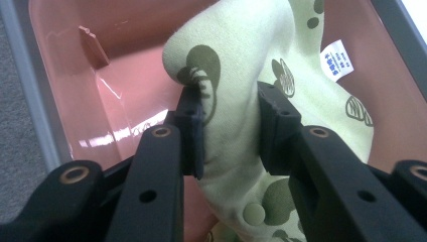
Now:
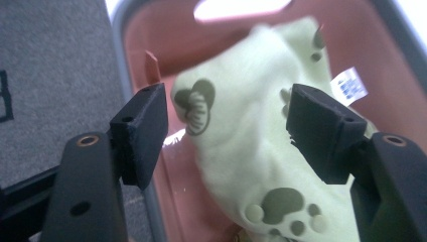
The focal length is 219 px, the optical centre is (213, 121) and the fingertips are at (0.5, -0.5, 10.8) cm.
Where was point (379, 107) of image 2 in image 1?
[362, 84]
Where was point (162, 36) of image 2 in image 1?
[97, 6]
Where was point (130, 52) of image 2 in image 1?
[44, 32]
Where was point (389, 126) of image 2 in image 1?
[370, 104]
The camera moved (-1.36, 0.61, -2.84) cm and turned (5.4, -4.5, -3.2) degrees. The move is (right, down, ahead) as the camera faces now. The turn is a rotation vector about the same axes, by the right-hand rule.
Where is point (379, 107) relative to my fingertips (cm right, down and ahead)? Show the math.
Match in image 1: (362, 84)
Lens distortion: small
With the camera's turn undone = (362, 84) rotated by (-5.4, 4.5, 3.2) degrees = (388, 113)
Disparity in x = 388 - 379 = 9 px, too small to triangulate
Depth: about 17.8 cm
Right of the camera = (x - centre x) * depth / focal length = (379 - 213) * 17.8 / 219 = 13.5 cm
Down from the camera = (y - centre y) * depth / focal length = (107 - 121) * 17.8 / 219 = -1.1 cm
Offset = (right, down, depth) - fingertips = (13.5, -1.1, 17.8) - (0.5, -0.5, 10.8) = (13.0, -0.6, 7.0) cm
If I closed now, would that point be between the fingertips? no
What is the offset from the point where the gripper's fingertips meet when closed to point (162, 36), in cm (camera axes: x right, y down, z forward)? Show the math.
Match in image 1: (97, 6)
Lens distortion: small
With the camera's turn undone = (97, 6) rotated by (-5.4, 4.5, 3.2) degrees = (128, 29)
Disparity in x = 128 - 162 = -34 px
Pixels from centre = 128 - 213 = -85 px
Depth = (focal length * move right - pixels from centre * move ahead) / disparity = (219 * (-1.36) - (-85) * (-2.84)) / (-34) = (-297.84 - 241.4) / (-34) = -539.24 / (-34) = 15.9 cm
Right of the camera = (x - centre x) * depth / focal length = (162 - 213) * 15.9 / 219 = -3.7 cm
Down from the camera = (y - centre y) * depth / focal length = (36 - 121) * 15.9 / 219 = -6.2 cm
Offset = (right, down, depth) - fingertips = (-3.7, -6.2, 15.9) - (0.5, -0.5, 10.8) = (-4.2, -5.7, 5.1) cm
If I closed now, would that point be between the fingertips? no
